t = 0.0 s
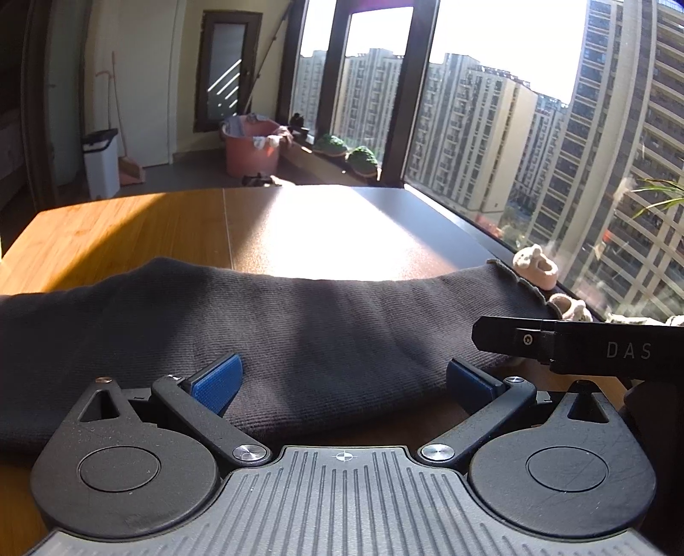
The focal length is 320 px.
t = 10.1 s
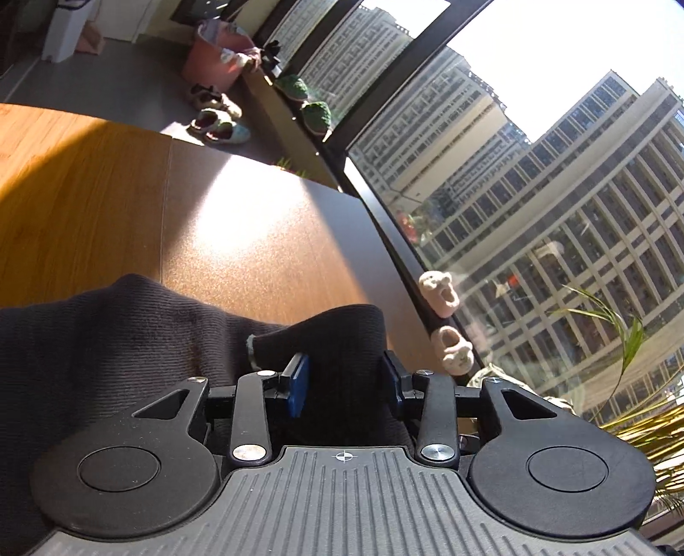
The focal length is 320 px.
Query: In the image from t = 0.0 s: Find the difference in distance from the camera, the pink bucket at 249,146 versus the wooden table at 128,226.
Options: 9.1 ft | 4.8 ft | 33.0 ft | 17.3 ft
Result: 4.8 ft
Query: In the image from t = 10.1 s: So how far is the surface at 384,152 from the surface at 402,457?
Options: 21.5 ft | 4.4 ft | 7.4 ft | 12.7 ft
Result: 4.4 ft
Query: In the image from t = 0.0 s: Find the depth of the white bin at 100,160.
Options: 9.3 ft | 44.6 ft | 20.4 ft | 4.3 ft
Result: 4.3 ft
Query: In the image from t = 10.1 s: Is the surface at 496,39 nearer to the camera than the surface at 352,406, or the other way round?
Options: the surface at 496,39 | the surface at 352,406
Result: the surface at 352,406
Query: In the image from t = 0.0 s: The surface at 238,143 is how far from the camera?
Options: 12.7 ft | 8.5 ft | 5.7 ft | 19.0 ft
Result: 5.7 ft
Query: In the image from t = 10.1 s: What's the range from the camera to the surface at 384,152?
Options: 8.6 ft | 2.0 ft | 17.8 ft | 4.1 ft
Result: 4.1 ft
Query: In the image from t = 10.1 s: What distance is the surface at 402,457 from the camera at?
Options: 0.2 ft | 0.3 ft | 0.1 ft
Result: 0.2 ft
